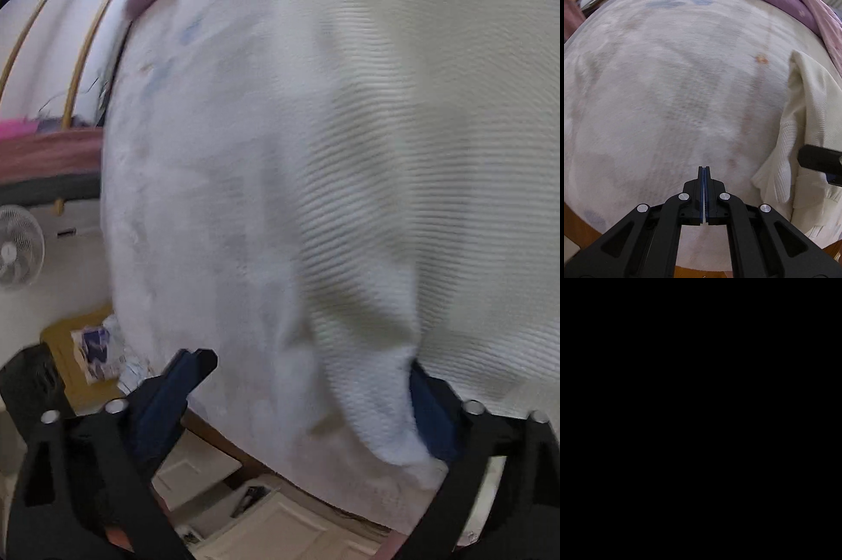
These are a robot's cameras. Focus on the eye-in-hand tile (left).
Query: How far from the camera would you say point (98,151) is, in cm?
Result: Maybe 80.9 centimeters.
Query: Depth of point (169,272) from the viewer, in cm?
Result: 33.0 centimeters or so.
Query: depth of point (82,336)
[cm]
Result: Looks like 103.2 centimeters.
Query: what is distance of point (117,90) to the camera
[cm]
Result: 46.1 centimeters or so.
